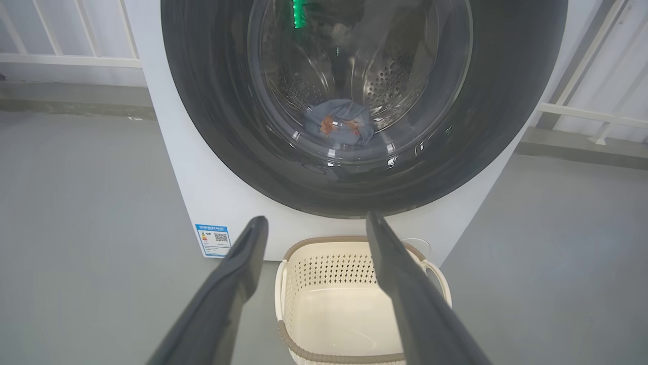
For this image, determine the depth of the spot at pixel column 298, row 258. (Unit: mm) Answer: 498 mm from the camera.
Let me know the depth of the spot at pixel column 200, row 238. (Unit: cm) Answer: It's about 52.6 cm away.
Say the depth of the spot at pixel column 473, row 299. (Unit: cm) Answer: Estimated at 53.2 cm.
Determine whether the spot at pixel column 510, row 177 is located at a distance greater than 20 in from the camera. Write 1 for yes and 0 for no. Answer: 1
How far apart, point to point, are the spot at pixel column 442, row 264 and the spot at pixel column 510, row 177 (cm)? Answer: It comes to 64.1 cm.
